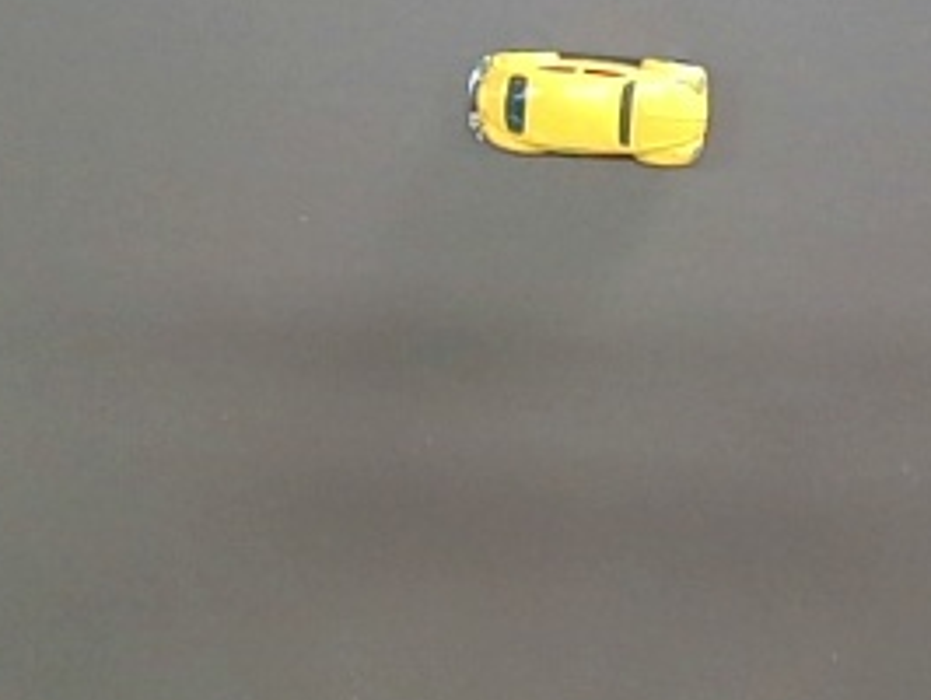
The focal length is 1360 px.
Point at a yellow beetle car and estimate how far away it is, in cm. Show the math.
Pixel: (537, 103)
Edges: (472, 98), (706, 116)
Size in pixels = √((706 − 472)² + (116 − 98)²) = 235 px
Real size ≈ 10.7 cm
Depth = focal length × real size ÷ size in pixels = 1360 × 10.7 ÷ 235 = 61.9 cm
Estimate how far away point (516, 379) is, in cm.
67.1
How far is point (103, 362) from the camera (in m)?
0.68
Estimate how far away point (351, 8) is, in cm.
63.5
